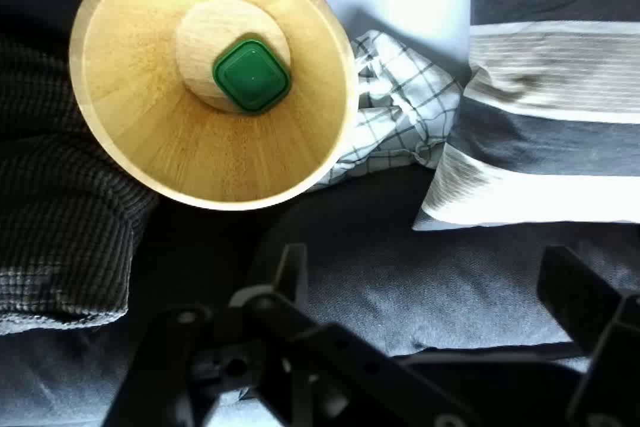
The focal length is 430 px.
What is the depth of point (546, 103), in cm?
46.9
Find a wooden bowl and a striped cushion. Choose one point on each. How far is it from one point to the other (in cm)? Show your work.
Wooden bowl: at (236, 154), depth ≈ 61.6 cm
Striped cushion: at (586, 196), depth ≈ 52.3 cm
Offset across the image ≈ 44.7 cm
Depth offset = 61.6 - 52.3 = 9.3 cm
Distance = √(offset across the image² + depth offset²) = √(44.7² + 9.3²) = 45.7 cm
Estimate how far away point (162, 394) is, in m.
0.083
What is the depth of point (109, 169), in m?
0.653
